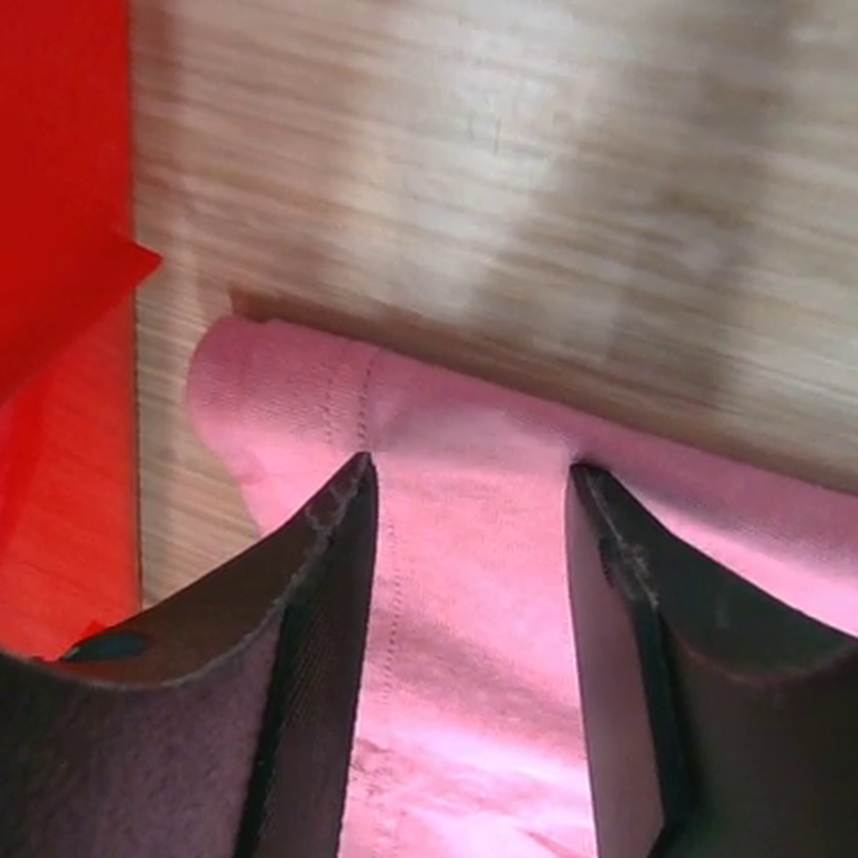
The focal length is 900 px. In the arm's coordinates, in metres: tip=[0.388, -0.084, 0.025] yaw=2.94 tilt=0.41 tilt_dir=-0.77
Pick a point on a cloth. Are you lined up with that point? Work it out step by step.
Cloth: pixel (466, 794)
Where the gripper would land: (487, 455)
Gap right in the image ≈ -0.006 m
Gap up in the image ≈ -0.123 m
Image right, in the arm's axes = (cos(yaw), sin(yaw)) = (cos(2.94), sin(2.94)) = (-0.980, 0.200)
Image up, in the arm's axes = (-sin(yaw), cos(yaw)) = (-0.200, -0.980)
Move = gap right * image right + gap up * image up = -0.006 * (-0.980, 0.200) + (-0.123) * (-0.200, -0.980) = (0.030, 0.119) m
Goal = tip + move = (0.388, -0.084) + (0.030, 0.119) = (0.418, 0.035) m
Length of the move = sqrt(0.030^2 + 0.119^2) = 0.123 m
Lined up (within 0.02 m)? 0.123 >= 0.02, so no
